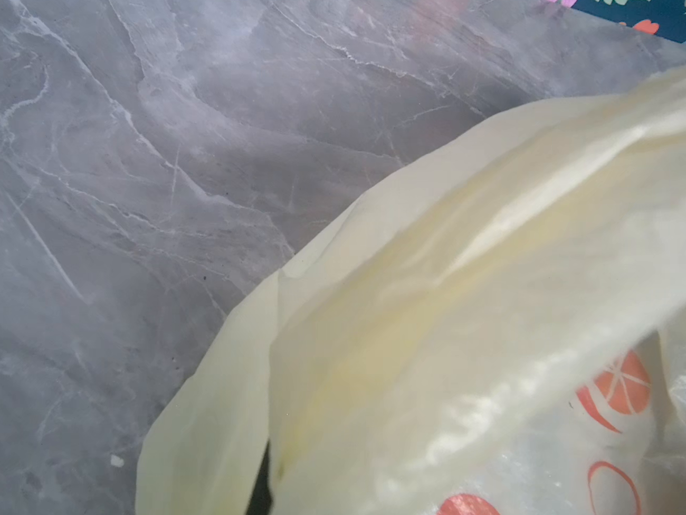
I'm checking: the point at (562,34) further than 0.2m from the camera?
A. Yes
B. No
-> A
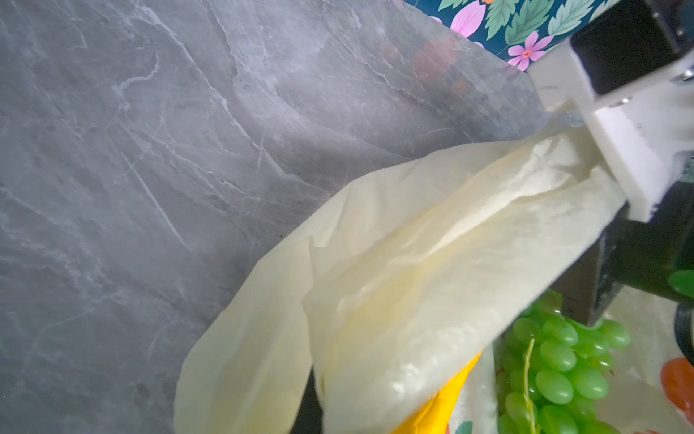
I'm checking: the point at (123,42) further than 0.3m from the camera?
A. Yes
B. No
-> B
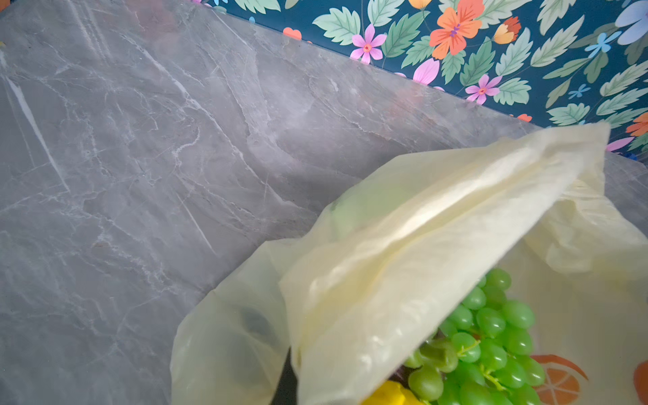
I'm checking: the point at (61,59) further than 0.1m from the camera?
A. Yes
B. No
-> A
